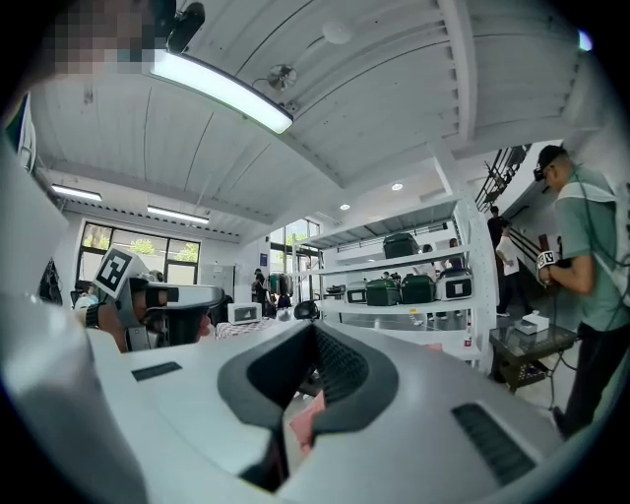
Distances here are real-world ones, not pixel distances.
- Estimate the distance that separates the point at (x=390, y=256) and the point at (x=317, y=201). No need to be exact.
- ~166 centimeters
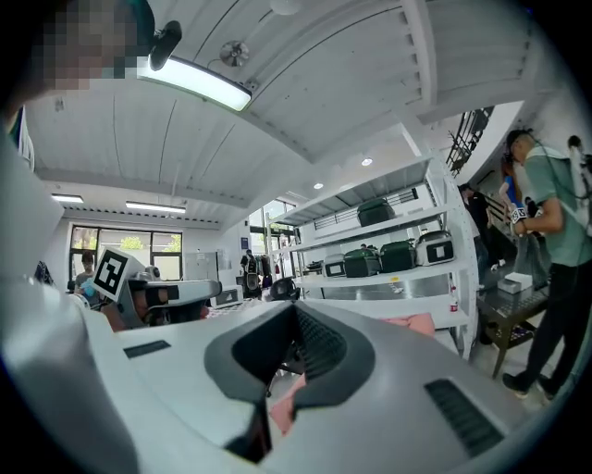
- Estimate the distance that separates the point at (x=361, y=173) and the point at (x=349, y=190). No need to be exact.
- ~481 centimeters
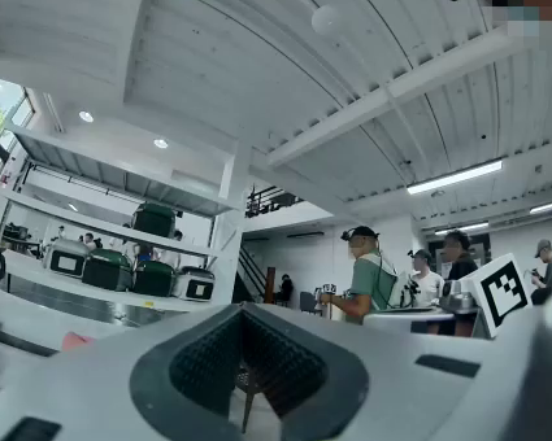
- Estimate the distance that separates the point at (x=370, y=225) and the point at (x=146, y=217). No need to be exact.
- ~430 centimeters
